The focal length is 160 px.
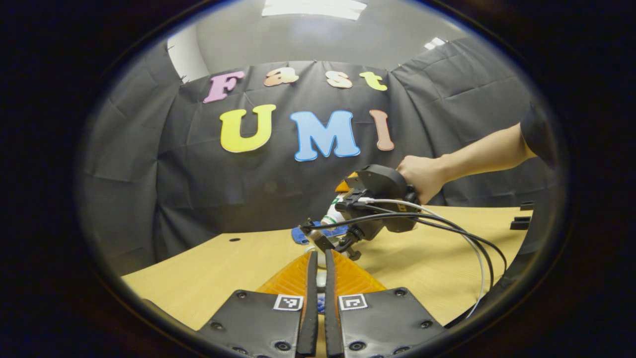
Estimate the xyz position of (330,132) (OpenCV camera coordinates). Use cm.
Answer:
(4.9, -31.0, 84.9)

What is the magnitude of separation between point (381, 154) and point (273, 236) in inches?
30.80

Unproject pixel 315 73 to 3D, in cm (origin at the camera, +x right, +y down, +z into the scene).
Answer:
(-4.4, -90.2, 91.6)

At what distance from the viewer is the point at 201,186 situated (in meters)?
0.713

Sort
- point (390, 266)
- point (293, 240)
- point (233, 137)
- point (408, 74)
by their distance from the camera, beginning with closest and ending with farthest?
point (390, 266) → point (293, 240) → point (233, 137) → point (408, 74)

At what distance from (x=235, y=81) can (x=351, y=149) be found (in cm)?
101.5

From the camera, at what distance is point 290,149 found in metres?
0.809

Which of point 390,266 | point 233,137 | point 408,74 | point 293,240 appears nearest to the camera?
point 390,266

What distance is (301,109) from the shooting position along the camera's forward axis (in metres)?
0.854

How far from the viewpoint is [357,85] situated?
0.948 meters

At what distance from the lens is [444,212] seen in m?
0.533

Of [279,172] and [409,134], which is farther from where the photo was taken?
[409,134]

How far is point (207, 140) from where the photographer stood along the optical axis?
0.725 metres

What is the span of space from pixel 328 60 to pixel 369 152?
98.6 centimetres

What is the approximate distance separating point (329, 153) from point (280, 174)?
285mm

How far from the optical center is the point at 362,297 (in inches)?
2.41

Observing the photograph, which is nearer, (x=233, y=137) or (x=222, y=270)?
(x=222, y=270)

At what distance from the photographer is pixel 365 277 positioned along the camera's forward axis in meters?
0.087

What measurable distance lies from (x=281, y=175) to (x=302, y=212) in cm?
23.6

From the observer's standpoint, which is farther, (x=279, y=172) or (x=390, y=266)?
(x=279, y=172)

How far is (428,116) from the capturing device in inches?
33.61

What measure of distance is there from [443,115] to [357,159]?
748 mm

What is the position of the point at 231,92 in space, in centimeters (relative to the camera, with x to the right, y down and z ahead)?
(-61.0, -69.2, 80.2)
